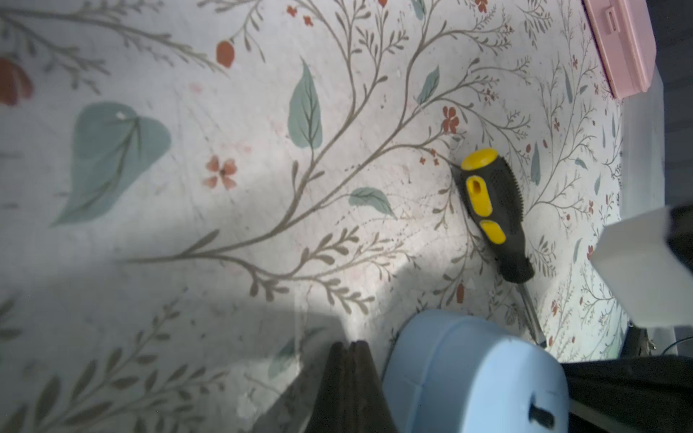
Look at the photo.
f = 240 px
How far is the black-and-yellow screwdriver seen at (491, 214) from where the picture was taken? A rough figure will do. Around 127 mm.
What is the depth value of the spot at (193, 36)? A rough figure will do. That's 75 mm.
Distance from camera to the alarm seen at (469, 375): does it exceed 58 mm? Yes.
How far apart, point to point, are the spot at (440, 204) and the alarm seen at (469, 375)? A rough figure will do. They're about 75 mm apart.
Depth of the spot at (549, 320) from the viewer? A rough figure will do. Roughly 193 mm from the viewpoint.
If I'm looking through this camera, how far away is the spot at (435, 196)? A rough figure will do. 129 mm from the camera.
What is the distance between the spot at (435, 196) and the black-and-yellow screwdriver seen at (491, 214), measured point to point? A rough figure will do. The distance is about 30 mm.
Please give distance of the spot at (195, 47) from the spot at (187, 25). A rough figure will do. ~6 mm
